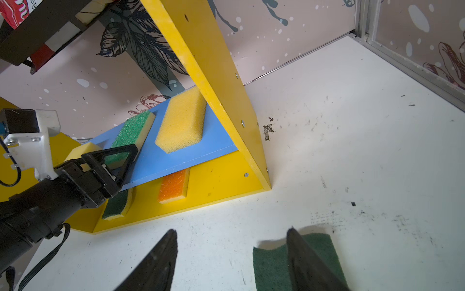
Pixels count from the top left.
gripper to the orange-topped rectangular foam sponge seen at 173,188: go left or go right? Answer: That's left.
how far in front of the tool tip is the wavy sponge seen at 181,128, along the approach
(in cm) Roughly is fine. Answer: 16cm or so.
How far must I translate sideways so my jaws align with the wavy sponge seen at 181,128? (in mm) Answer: For the wavy sponge seen at 181,128: 69mm left.
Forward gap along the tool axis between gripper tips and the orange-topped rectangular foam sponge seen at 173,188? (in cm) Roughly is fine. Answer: The orange-topped rectangular foam sponge seen at 173,188 is 23cm ahead.
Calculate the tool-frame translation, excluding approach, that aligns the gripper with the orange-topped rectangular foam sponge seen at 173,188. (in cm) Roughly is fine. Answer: Aligning the claw with the orange-topped rectangular foam sponge seen at 173,188 in the tool frame takes 13cm left and 17cm down.
